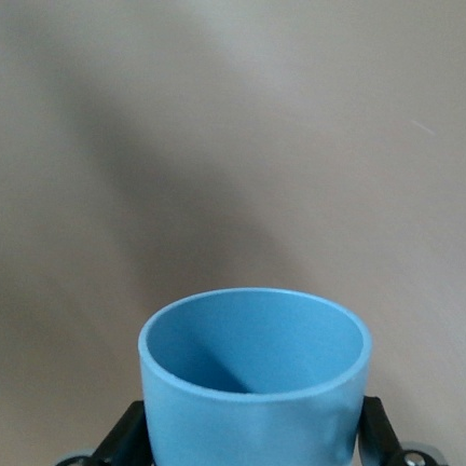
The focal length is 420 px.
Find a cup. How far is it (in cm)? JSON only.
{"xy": [254, 371], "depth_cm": 17.7}
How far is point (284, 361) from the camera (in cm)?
17.4
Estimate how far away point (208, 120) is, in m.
0.326
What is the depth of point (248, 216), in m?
0.325
